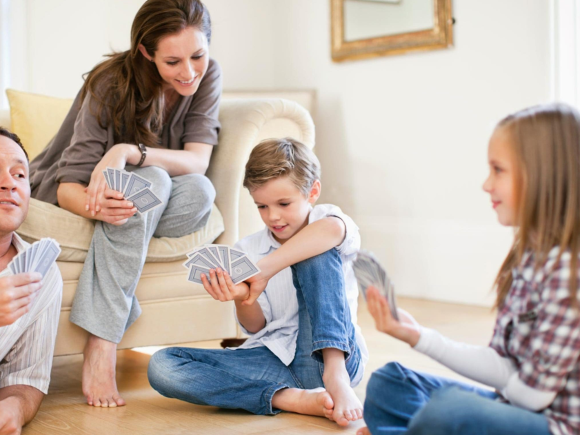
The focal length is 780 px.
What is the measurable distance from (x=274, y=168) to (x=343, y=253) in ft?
0.95

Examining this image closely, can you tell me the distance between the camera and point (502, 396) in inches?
57.3

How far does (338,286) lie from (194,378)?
444mm

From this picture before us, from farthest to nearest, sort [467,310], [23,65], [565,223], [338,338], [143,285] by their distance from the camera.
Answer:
1. [23,65]
2. [467,310]
3. [143,285]
4. [338,338]
5. [565,223]

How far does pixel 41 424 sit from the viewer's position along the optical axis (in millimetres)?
1907

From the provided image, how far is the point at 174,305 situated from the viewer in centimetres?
236

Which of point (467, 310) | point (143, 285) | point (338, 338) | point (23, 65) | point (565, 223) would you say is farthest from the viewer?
point (23, 65)

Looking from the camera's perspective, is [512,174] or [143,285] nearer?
[512,174]

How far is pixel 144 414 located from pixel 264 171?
2.31ft

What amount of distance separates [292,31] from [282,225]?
306 cm

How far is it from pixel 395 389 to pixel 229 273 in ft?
1.85

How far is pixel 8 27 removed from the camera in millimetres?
4697

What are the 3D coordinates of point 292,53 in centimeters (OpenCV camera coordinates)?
(2, -102, 486)

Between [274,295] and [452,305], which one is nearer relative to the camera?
[274,295]

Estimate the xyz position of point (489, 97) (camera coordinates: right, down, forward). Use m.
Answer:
(0.94, -0.56, 3.69)

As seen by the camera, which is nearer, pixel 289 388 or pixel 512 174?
pixel 512 174

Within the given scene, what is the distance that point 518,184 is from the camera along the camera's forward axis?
4.46ft

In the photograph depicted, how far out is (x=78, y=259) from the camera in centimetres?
220

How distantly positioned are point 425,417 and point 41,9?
12.9ft

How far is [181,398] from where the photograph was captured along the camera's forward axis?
2039mm

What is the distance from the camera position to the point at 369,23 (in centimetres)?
428

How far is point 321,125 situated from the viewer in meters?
4.65

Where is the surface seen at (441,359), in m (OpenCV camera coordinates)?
(0.27, 0.25, 1.37)
